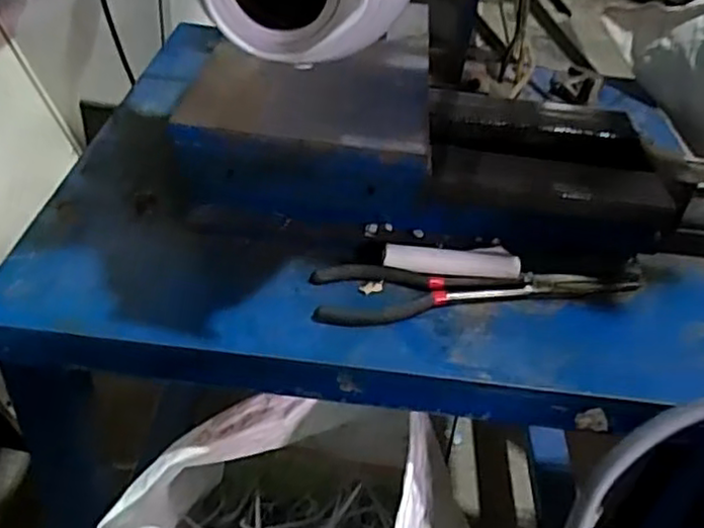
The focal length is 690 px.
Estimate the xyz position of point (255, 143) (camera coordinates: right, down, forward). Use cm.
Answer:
(-7.3, -9.2, 52.4)

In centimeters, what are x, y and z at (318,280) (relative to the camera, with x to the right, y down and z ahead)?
(-2.8, 1.4, 56.3)

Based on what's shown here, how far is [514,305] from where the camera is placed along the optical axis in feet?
1.860

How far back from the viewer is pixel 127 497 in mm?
574

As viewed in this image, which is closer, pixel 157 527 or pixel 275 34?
pixel 275 34

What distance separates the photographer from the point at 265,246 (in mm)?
604

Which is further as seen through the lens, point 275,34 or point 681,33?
point 681,33

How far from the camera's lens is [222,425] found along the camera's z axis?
59.9cm

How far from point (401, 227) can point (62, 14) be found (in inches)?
37.19

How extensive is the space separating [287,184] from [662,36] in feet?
1.899

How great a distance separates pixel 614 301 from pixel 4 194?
1.007 meters

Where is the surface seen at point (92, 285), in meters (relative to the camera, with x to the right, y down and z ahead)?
(-0.203, 0.017, 0.540)

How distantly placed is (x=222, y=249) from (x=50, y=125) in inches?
32.84

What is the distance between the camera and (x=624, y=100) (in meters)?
0.885

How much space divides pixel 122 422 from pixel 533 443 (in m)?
0.609

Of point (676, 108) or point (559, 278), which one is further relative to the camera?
point (676, 108)

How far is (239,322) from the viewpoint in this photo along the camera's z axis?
522mm

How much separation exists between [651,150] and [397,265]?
0.851 feet

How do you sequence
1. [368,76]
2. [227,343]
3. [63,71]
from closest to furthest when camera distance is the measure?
[227,343]
[368,76]
[63,71]

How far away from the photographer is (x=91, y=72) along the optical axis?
129.7 cm

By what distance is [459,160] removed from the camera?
23.55 inches

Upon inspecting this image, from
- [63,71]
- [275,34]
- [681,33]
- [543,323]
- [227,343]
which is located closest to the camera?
[275,34]
